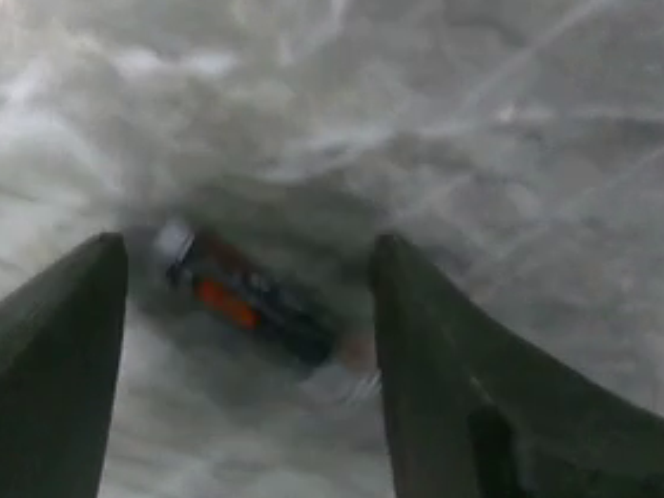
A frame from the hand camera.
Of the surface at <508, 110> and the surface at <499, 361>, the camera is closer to the surface at <499, 361>.
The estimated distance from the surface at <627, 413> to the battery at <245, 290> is 8.2 cm.
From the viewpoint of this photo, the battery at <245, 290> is 15.4 cm away.
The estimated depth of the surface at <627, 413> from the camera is 8.3 cm.
